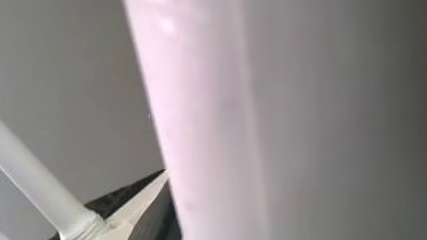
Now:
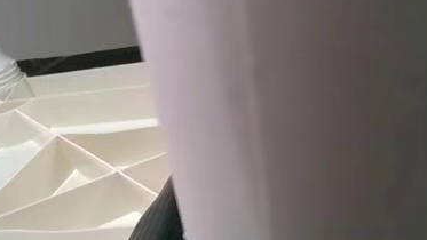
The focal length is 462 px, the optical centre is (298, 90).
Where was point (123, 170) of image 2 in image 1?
out of view
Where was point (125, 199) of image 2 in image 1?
out of view
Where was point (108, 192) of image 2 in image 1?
out of view
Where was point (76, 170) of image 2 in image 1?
out of view
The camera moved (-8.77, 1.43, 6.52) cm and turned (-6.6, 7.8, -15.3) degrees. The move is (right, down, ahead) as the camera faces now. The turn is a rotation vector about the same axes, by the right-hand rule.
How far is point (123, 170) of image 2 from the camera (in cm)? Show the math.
Same point in image 1: out of view, so can't triangulate
Estimated depth ≈ 29.7 cm
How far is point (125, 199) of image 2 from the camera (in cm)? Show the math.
Same point in image 1: out of view, so can't triangulate
Estimated depth ≈ 28.8 cm
